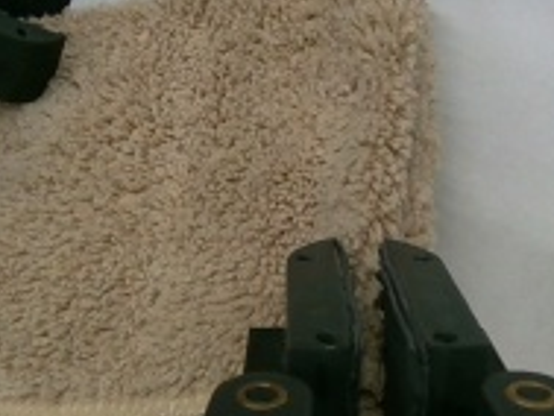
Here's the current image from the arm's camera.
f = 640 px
distance camera the spot at 403,206
Use centimetres. Digits only.

11.6

Depth of the spot at 408,212 from the viewer? Use centimetres. Digits only.

12.0

Tell me the distance between the towel seen at 183,177 and the spot at 408,115. Use centimetres. Digits only.

6.1

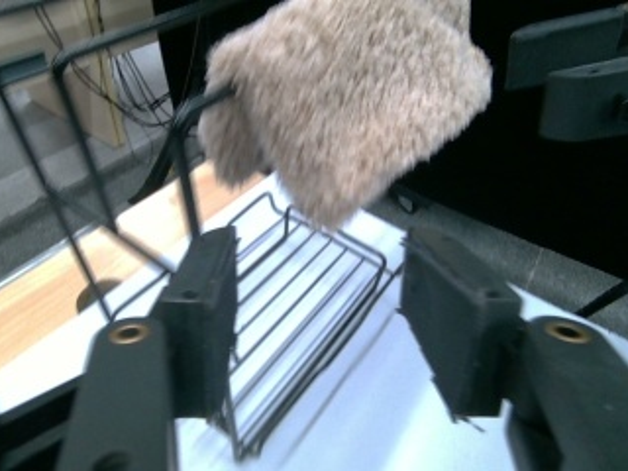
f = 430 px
distance camera the towel seen at 352,97
Use centimetres. Digits only.

13.4

Depth of the rack seen at 293,295 from the viewer? Use centimetres. Digits only.

39.3

Tell me the distance between the towel seen at 352,97 and the rack seen at 293,295. Use centimetres. Digits only.

27.8

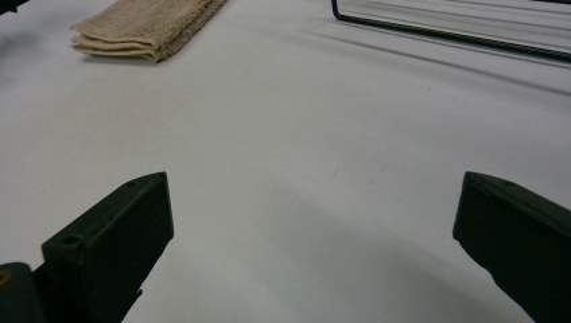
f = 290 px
distance camera the spot at 457,120
Use centimetres. Digits only.

16.0

Depth of the towel seen at 144,27 from the viewer? Use centimetres. Digits only.

27.8

Tell me the distance between the spot at 307,166 and the towel seen at 144,27. Use centimetres. Digits only.

22.8

